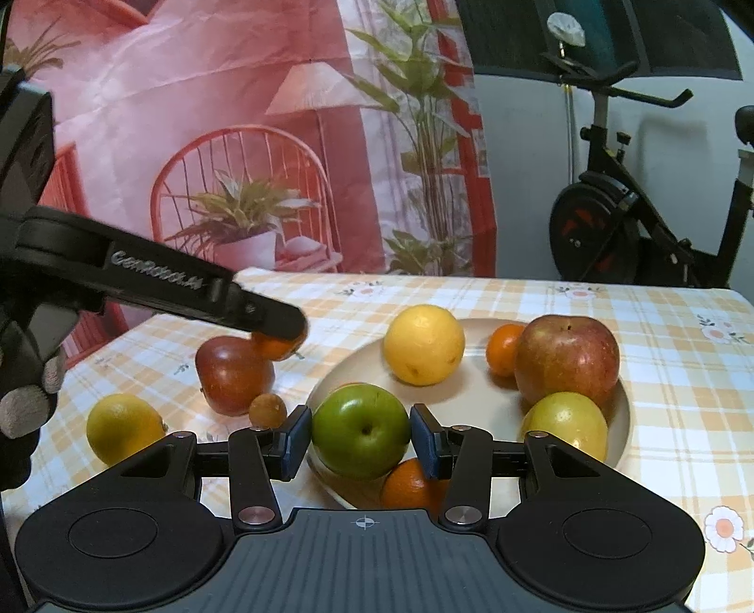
> If the robot picked up the lemon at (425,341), which horizontal direction would it need to carry it to reach the dark red apple at (234,375)? Return JSON.
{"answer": "left"}
> Answer right or left: where is the dark red apple at (234,375) relative to the large red apple at (564,352) in the photo? Return JSON.
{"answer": "left"}
> Would a person carrying the dark red apple at (234,375) over to the green apple at (359,426) have to move it toward the right or the left side of the photo? Return JSON.
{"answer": "right"}
> What is the depth of the green apple at (359,426) relative to the lemon, as seen from the camera: farther or closer? Return JSON.
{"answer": "closer"}
> Does the lemon measure wider than 1 in? Return JSON.
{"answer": true}
> Taking the dark red apple at (234,375) as the reference, is the green apple at (359,426) farther or closer from the camera's point of view? Return JSON.
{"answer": "closer"}
